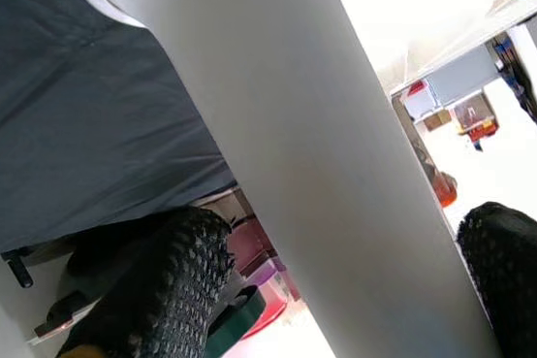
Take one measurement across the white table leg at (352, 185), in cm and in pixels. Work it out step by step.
Physical size: about 3.6 cm
Endpoints: (269, 237), (411, 149)
Apparent size = sqrt((411 - 269)^2 + (237 - 149)^2) = 167 px
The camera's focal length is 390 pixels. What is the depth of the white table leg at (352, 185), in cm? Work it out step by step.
Distance = focal length * physical size / apparent size = 390 * 3.6 / 167 = 8.4 cm
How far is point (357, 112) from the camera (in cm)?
8.1
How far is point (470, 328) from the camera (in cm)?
7.8
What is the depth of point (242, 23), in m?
0.080
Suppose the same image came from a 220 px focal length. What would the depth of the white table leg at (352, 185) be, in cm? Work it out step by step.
Distance = focal length * physical size / apparent size = 220 * 3.6 / 167 = 4.7 cm
